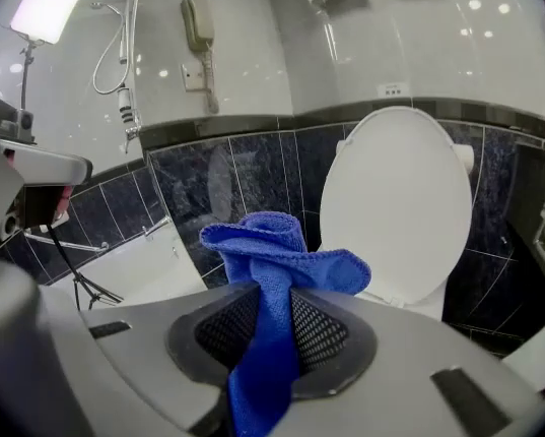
Q1. Give the depth of the spot at pixel (269, 207) relative to the camera. Give it in cm.
A1. 61.8 cm

Q2. closer to camera: the lid at (397, 207) or the cloth at (280, 257)?
A2. the cloth

Q3. What depth does the camera see the spot at pixel (342, 288) at? Give it in cm.
A3. 10.9 cm

Q4. How much more depth does the spot at pixel (158, 297) have than the spot at pixel (269, 251)? Give it in cm.
A4. 34.5 cm

